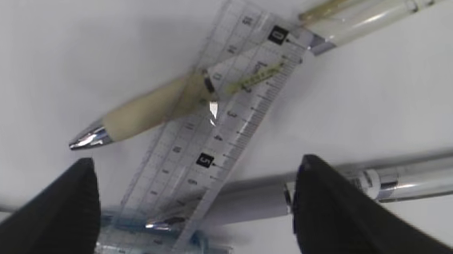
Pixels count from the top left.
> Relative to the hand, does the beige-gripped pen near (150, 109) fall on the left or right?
Left.
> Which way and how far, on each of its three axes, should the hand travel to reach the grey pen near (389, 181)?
7 centimetres right, 2 centimetres down, 2 centimetres forward.
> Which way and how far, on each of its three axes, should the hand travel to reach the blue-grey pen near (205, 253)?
0 centimetres right, 5 centimetres down, 2 centimetres forward.
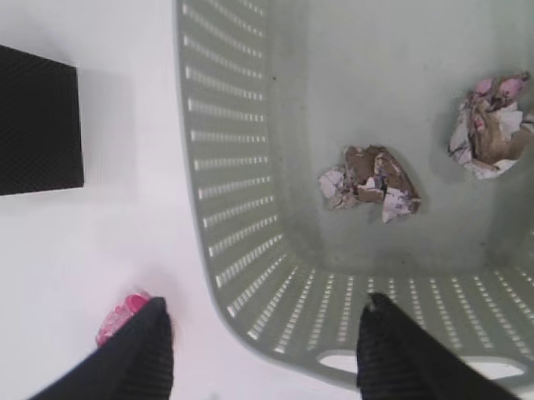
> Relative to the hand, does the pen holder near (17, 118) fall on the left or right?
Left.
